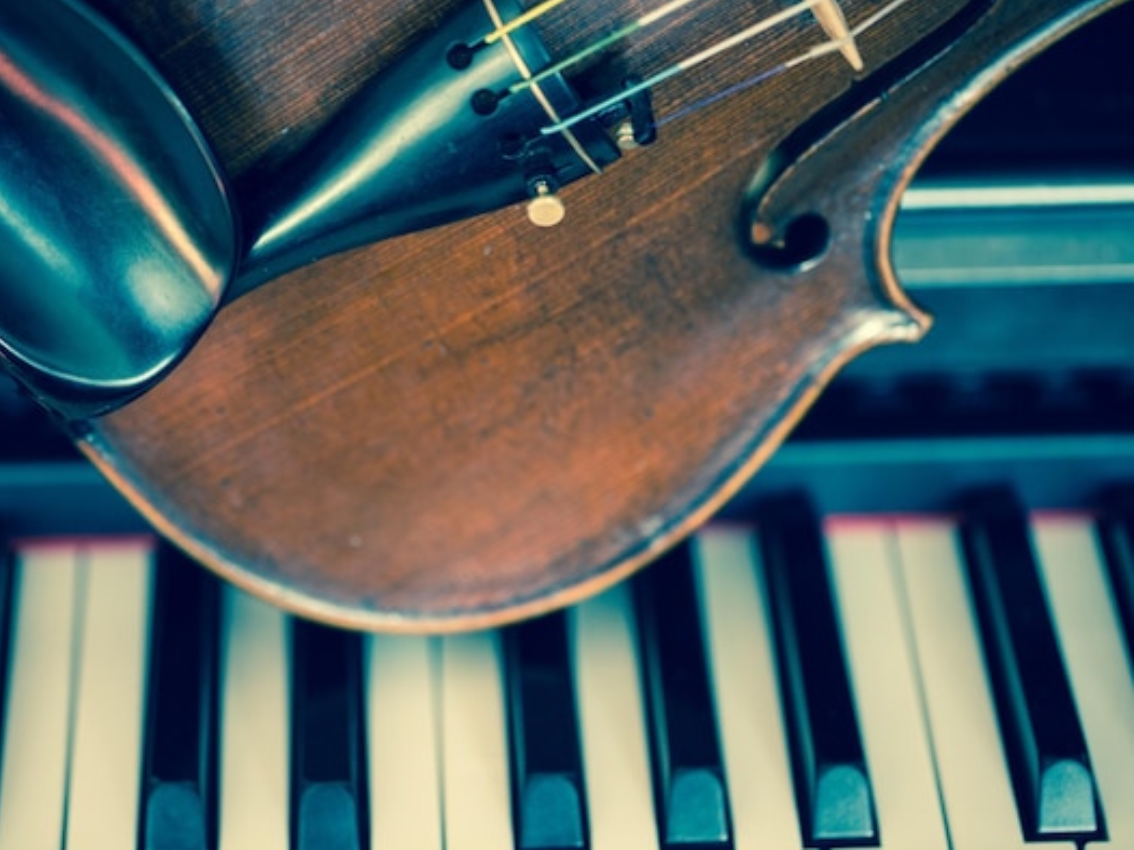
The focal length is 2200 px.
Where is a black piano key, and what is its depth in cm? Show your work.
Position in the image: (1027, 674)
Edge pixels: (984, 497), (1066, 838)
Apparent size = √((1066 - 984)² + (838 - 497)²) = 351 px
Physical size ≈ 6.9 cm
Distance = focal length × physical size / apparent size = 2200 × 6.9 / 351 = 43.2 cm
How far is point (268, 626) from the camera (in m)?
0.441
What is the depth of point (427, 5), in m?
0.372
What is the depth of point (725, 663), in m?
0.439
